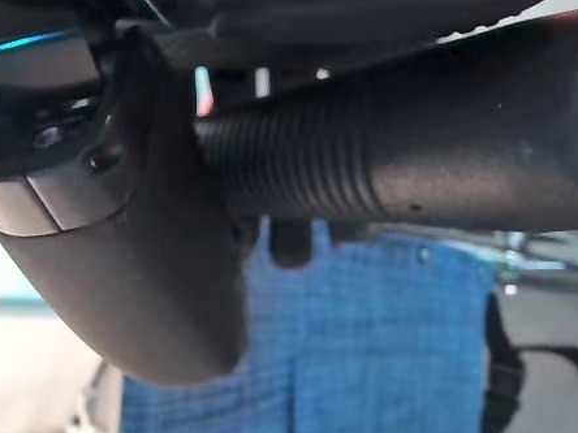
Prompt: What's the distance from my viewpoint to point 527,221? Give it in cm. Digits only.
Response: 6.2

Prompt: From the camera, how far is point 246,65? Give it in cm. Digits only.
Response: 7.8

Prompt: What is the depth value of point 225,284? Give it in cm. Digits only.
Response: 7.9

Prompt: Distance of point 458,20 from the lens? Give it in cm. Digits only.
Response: 5.7

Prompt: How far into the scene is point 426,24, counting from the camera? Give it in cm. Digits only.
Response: 5.7

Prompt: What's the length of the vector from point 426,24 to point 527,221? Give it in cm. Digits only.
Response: 3.2

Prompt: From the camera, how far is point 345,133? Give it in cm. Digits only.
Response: 6.5

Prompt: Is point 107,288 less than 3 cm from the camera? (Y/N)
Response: N

